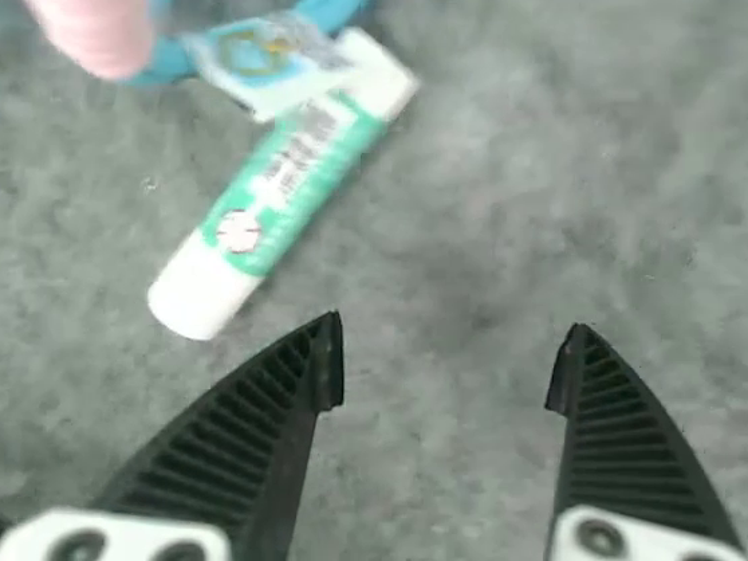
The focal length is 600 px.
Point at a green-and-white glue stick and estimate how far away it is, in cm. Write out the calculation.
Position in the image: (299, 164)
Edges: (174, 331), (387, 51)
Size in pixels = sqrt((387 - 174)^2 + (331 - 51)^2) = 352 px
True size ≈ 8.2 cm
Distance from the camera = focal length * true size / size in pixels = 600 * 8.2 / 352 = 14.0 cm
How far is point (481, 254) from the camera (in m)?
0.160
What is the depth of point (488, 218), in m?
0.158
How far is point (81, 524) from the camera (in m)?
0.072
